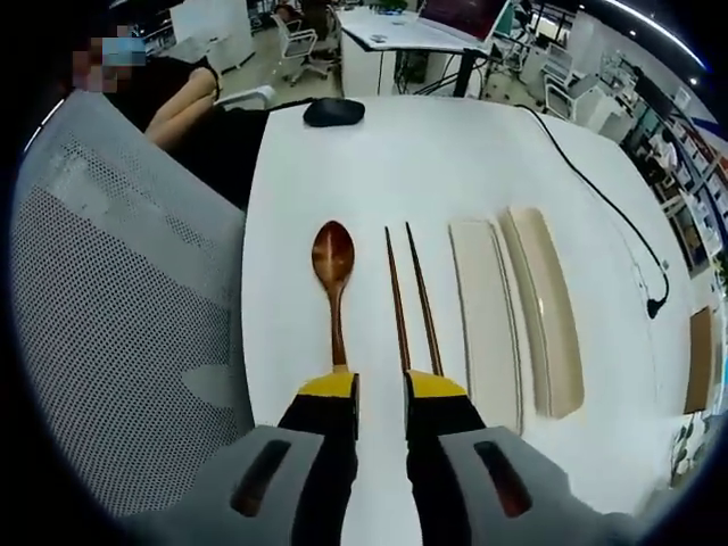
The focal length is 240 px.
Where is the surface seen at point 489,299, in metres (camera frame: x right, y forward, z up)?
(0.110, 0.211, -0.032)

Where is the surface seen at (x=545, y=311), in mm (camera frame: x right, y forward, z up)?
(172, 196, -45)

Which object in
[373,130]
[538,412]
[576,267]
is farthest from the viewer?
[373,130]

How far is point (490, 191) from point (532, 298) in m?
0.147

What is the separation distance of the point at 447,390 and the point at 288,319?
0.157 metres

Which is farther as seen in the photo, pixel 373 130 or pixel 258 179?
pixel 373 130

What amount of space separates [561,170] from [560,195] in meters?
0.087

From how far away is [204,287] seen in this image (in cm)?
19.9

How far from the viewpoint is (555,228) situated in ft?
0.835

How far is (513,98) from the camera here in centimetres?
201.8

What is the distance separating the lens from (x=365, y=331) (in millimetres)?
198

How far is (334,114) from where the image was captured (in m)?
0.311

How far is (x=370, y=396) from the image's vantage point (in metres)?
0.175

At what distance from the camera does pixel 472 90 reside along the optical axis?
57.84 inches

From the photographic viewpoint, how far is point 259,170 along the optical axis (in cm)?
28.3

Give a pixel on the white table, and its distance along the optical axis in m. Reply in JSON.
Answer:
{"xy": [455, 159], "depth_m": 0.297}

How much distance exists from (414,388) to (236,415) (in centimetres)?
20.7

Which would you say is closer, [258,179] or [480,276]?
[480,276]
